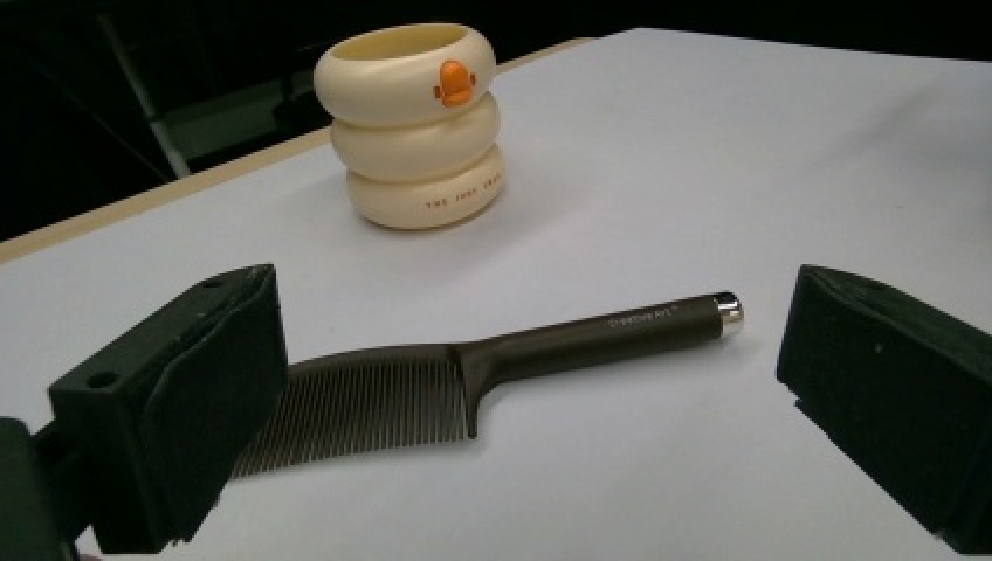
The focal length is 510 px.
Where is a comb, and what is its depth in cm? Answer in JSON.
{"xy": [380, 398], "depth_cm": 19.9}
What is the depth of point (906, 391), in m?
0.07
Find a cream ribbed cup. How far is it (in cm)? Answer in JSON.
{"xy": [403, 75], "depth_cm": 25.0}
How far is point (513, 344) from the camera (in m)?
0.21
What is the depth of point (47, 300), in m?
0.29
